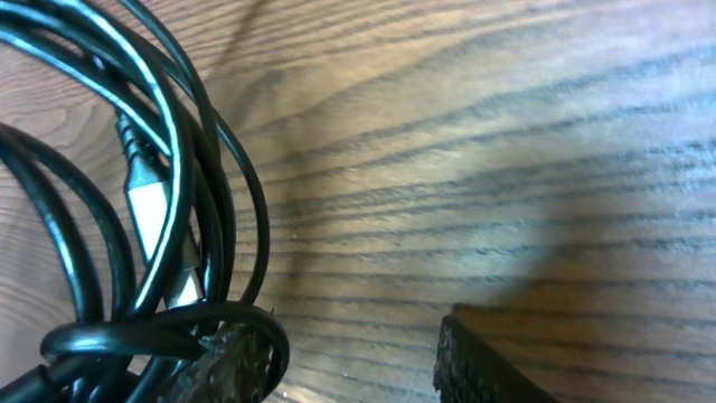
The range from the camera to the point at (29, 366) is 24.5cm.
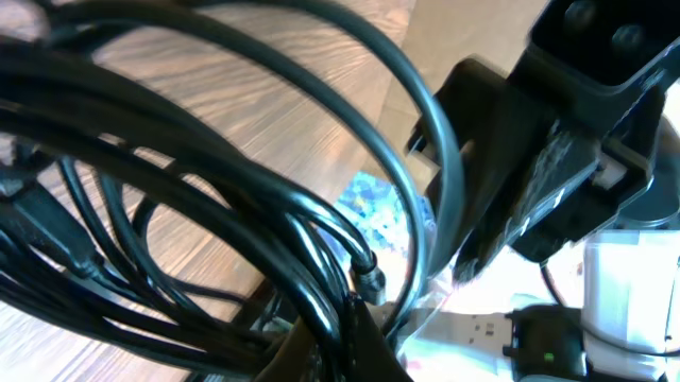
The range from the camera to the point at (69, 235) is 10.3cm.
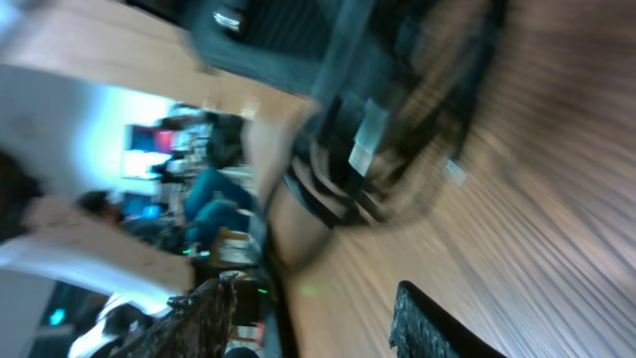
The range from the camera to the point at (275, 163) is 64.4cm.
